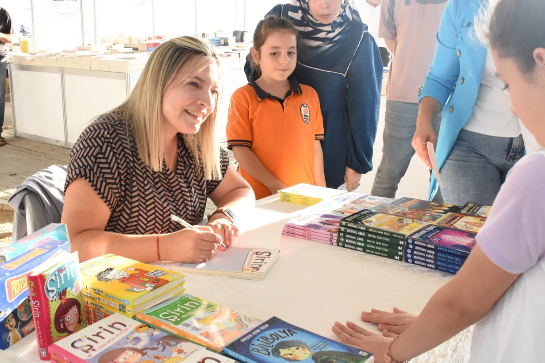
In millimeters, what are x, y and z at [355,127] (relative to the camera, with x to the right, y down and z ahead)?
(380, -250, 2719)

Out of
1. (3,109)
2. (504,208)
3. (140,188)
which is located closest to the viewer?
(504,208)

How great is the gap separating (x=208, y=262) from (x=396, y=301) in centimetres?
49

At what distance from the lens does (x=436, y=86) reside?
7.13 feet

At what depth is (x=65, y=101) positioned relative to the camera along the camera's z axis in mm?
6467

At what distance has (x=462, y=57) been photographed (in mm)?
2053

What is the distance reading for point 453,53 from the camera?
212cm

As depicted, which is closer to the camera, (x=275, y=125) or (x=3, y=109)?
(x=275, y=125)

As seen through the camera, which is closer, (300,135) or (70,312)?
(70,312)

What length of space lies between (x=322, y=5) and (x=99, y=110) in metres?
4.06

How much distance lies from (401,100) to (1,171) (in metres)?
4.16

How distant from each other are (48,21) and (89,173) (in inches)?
280

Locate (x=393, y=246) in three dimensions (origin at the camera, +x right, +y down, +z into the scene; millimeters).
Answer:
(322, 174, 1576)

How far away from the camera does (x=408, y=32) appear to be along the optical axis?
3377 millimetres

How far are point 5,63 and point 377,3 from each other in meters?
4.31

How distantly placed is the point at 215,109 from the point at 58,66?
16.6 ft

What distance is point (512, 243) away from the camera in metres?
0.86

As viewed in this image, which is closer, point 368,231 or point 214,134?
point 368,231

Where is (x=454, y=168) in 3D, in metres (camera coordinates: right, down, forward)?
(0.65, -0.05, 2.12)

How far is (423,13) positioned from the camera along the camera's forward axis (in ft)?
10.9

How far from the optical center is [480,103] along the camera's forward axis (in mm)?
2030

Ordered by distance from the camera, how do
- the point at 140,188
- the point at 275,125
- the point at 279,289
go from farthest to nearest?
the point at 275,125, the point at 140,188, the point at 279,289

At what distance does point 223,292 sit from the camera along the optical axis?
1354mm
